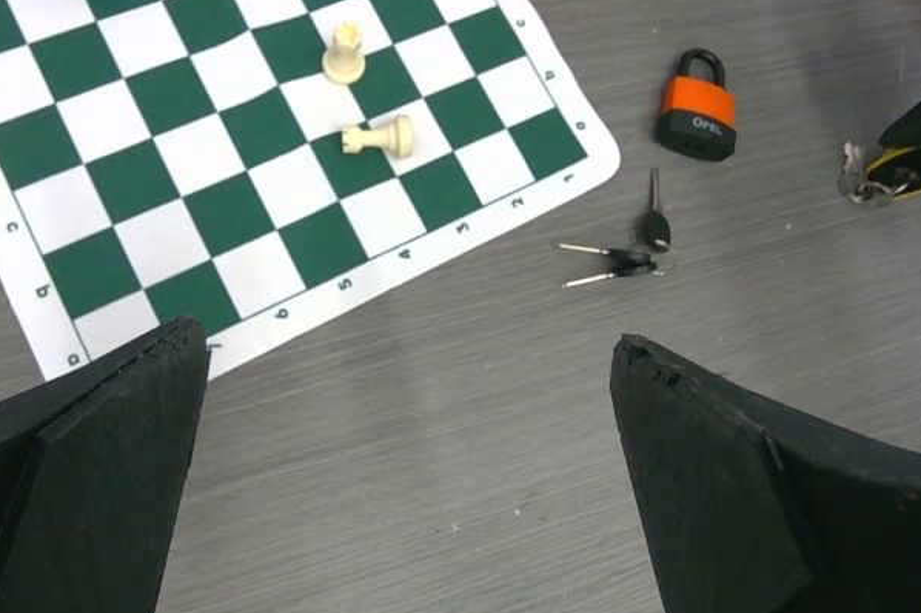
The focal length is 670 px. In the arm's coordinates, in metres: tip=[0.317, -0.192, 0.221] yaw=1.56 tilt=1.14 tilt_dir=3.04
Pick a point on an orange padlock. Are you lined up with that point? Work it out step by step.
Orange padlock: at (696, 120)
Where the gripper would land, going straight down: (343, 404)
Offset right in the picture ≈ 0.204 m
Offset up in the picture ≈ 0.166 m
Picture right, in the arm's axes = (cos(yaw), sin(yaw)) = (cos(1.56), sin(1.56)) = (0.011, 1.000)
Picture up, in the arm's axes = (-sin(yaw), cos(yaw)) = (-1.000, 0.011)
Move = offset right × picture right + offset up × picture up = 0.204 × (0.011, 1.000) + 0.166 × (-1.000, 0.011) = (-0.164, 0.206) m
Target = tip + move = (0.317, -0.192) + (-0.164, 0.206) = (0.153, 0.014) m
Distance to move = √((-0.164)² + 0.206²) = 0.263 m
Lined up (within 0.02 m)? 0.263 ≥ 0.02, so no
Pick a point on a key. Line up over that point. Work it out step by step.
Key: at (655, 228)
Where the gripper would land, going straight down: (343, 404)
Offset right in the picture ≈ 0.180 m
Offset up in the picture ≈ 0.103 m
Picture right, in the arm's axes = (cos(yaw), sin(yaw)) = (cos(1.56), sin(1.56)) = (0.011, 1.000)
Picture up, in the arm's axes = (-sin(yaw), cos(yaw)) = (-1.000, 0.011)
Move = offset right × picture right + offset up × picture up = 0.180 × (0.011, 1.000) + 0.103 × (-1.000, 0.011) = (-0.101, 0.181) m
Target = tip + move = (0.317, -0.192) + (-0.101, 0.181) = (0.216, -0.011) m
Distance to move = √((-0.101)² + 0.181²) = 0.207 m
Already lined up (within 0.02 m)? 0.207 ≥ 0.02, so no
